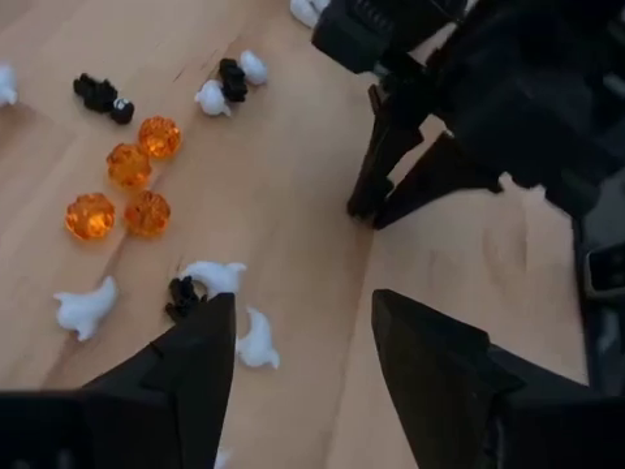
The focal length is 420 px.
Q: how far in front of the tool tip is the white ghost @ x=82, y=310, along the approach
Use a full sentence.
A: The forward offset of the white ghost @ x=82, y=310 from the gripper's fingertips along the gripper's axis is 6.8cm.
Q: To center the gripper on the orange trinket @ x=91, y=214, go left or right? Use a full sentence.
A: Relative to the end effector, the orange trinket @ x=91, y=214 falls on the left.
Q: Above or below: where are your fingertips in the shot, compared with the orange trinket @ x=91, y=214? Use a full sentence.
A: In the shot, the fingertips are below the orange trinket @ x=91, y=214.
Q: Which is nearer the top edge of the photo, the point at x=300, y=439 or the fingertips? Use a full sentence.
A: The fingertips are closer to the top edge than the point at x=300, y=439.
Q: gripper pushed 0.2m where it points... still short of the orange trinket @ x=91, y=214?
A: no
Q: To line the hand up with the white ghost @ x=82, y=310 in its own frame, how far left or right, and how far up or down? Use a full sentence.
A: In the gripper's frame, pointing the fingers straight at the white ghost @ x=82, y=310 calls for a shift of 9.5cm to the left and 3.9cm down.
